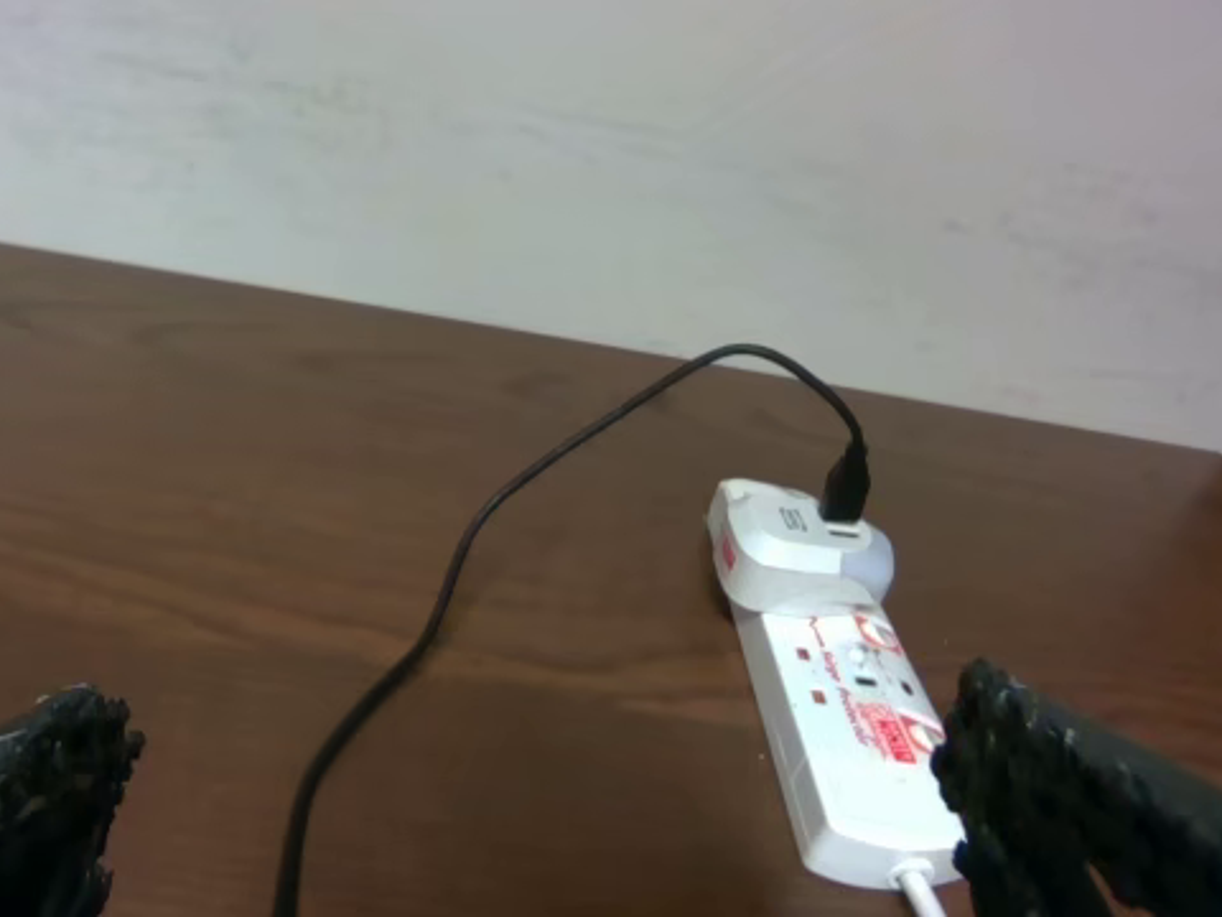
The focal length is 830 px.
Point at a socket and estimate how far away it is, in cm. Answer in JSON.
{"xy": [851, 742], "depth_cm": 29.0}
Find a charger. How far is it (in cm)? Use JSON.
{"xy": [846, 482], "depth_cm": 34.3}
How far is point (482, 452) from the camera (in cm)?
46.2
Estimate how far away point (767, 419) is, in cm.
55.6
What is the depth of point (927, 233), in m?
0.57
